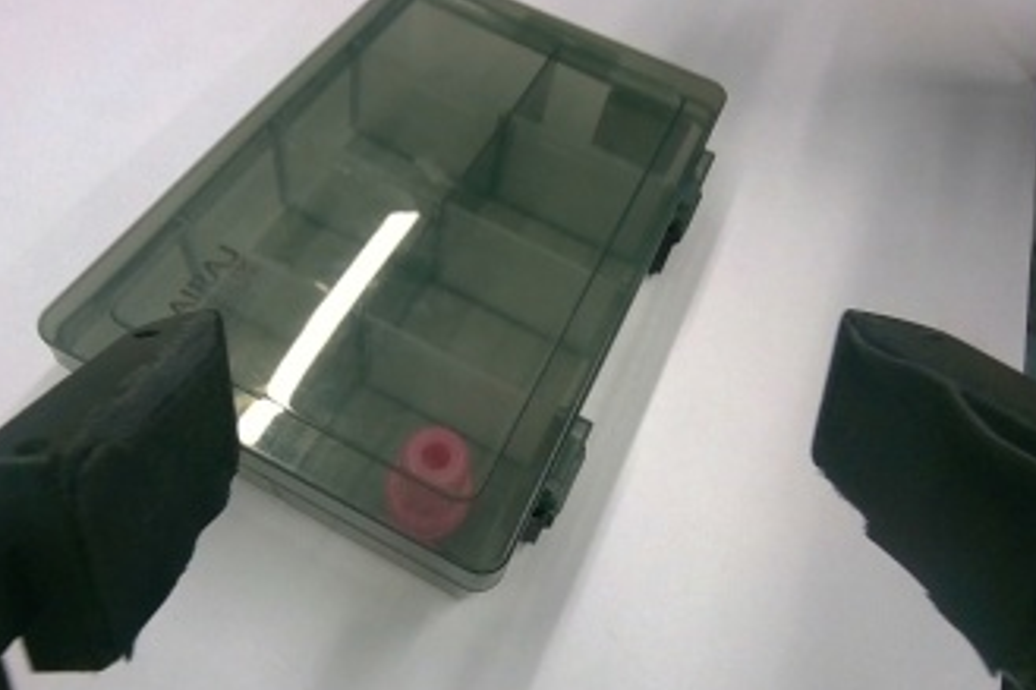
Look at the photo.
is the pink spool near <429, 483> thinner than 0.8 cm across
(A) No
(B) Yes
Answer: A
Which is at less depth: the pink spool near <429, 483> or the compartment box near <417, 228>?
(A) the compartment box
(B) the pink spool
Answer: B
